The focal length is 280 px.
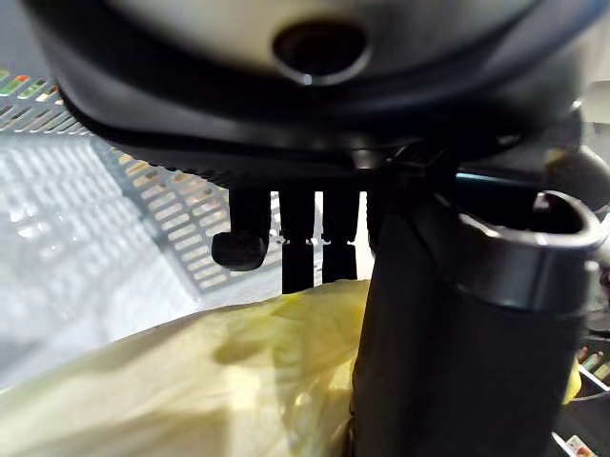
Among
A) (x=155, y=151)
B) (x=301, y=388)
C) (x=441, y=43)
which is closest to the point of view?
(x=441, y=43)

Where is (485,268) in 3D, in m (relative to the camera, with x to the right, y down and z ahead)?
(0.024, 0.003, 0.041)

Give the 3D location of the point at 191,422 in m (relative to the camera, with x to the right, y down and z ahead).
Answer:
(-0.041, 0.058, 0.093)

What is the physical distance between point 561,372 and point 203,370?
101 mm

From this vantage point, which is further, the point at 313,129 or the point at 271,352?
the point at 271,352

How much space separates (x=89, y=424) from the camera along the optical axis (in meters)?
0.097

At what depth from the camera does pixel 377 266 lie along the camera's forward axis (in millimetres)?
68

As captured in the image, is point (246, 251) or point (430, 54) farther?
point (246, 251)

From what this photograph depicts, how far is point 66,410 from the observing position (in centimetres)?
10.1

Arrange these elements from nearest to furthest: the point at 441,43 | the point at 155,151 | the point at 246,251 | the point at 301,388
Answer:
the point at 441,43 < the point at 155,151 < the point at 301,388 < the point at 246,251

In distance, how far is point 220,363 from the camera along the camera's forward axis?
0.102m

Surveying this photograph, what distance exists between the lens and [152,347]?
0.112 metres

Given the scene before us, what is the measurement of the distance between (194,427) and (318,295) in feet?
0.193

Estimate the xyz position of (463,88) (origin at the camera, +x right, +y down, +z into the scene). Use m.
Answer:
(0.023, -0.024, 0.044)

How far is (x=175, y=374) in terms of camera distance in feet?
0.338

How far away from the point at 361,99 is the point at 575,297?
0.146 ft

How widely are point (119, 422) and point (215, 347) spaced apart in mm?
38

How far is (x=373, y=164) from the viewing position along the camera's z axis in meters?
0.061

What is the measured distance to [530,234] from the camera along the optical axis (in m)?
0.041

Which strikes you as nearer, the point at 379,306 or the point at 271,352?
the point at 379,306

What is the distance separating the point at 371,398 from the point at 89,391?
0.107m

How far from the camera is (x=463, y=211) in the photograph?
0.046 metres

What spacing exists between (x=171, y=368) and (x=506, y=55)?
0.127 metres
